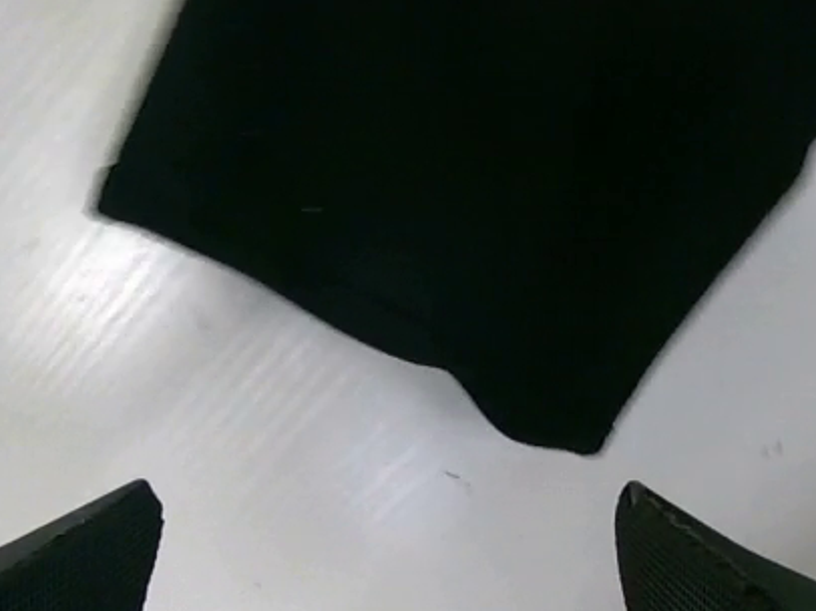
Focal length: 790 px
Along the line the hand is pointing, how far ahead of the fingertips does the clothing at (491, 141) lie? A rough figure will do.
5 inches.

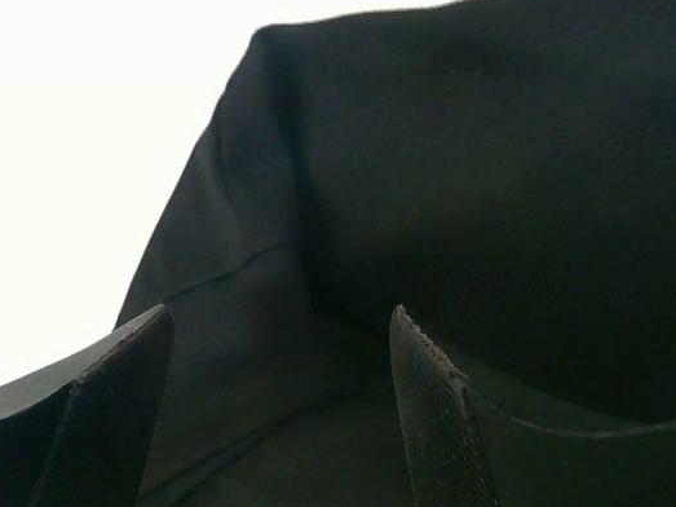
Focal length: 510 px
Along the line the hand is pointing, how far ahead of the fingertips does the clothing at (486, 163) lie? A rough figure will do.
2 inches.

